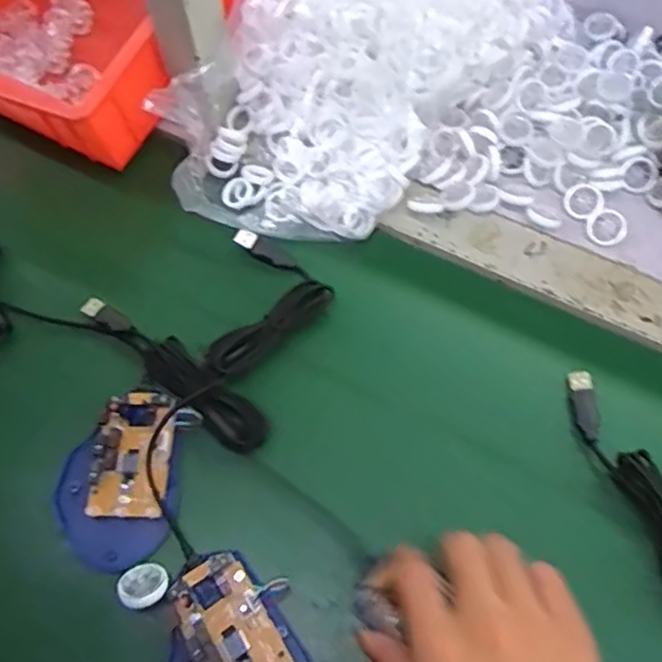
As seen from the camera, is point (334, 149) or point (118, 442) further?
point (334, 149)

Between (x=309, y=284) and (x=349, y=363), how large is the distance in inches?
2.68

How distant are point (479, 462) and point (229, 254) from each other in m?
0.233

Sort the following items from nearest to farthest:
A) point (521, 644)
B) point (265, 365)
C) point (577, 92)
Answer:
point (521, 644) → point (265, 365) → point (577, 92)

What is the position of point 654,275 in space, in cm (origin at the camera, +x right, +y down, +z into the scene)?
(23.7, -4.1, 48.2)

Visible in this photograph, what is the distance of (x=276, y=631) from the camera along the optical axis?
366mm

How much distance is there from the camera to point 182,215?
50.2 centimetres

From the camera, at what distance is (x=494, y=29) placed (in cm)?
49.3

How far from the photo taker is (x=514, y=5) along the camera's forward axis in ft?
1.643

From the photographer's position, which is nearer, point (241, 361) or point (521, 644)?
point (521, 644)

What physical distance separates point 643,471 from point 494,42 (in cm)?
32.7

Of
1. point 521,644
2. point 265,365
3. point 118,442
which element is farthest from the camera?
point 265,365

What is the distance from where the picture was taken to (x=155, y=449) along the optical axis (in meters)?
0.408

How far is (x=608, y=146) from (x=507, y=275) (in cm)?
14.2

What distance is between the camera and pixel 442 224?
499mm

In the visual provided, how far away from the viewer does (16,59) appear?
1.821ft

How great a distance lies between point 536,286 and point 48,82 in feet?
1.427

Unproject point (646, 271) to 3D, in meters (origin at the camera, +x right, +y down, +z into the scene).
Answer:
(0.233, -0.044, 0.483)

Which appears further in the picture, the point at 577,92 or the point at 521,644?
the point at 577,92

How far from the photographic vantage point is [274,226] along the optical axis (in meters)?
0.487

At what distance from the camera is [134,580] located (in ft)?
1.239

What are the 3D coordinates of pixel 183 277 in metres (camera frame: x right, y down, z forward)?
(-0.108, -0.039, 0.482)

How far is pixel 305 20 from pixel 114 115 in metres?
0.170
